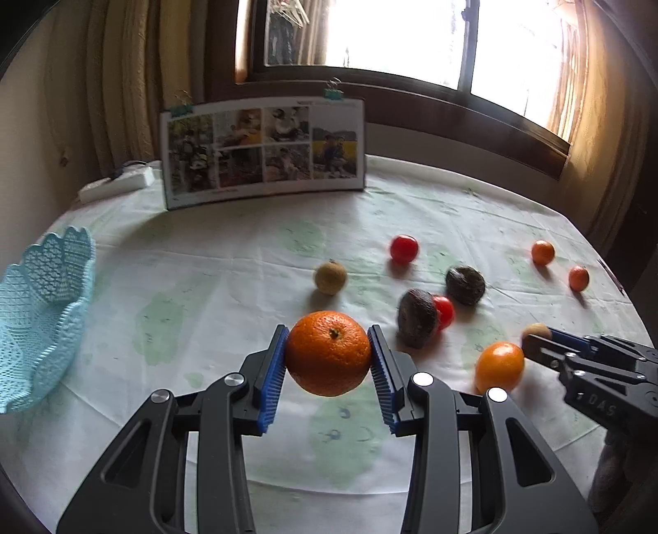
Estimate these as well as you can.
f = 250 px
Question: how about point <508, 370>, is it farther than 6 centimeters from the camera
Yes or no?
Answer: Yes

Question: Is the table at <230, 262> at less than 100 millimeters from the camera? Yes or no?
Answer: No

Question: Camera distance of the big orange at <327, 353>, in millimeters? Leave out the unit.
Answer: 96

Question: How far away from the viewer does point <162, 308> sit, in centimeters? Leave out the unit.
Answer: 17.7

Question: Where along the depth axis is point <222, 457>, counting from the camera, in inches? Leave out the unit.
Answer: 1.7

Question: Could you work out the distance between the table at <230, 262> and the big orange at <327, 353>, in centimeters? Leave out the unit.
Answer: 16.2

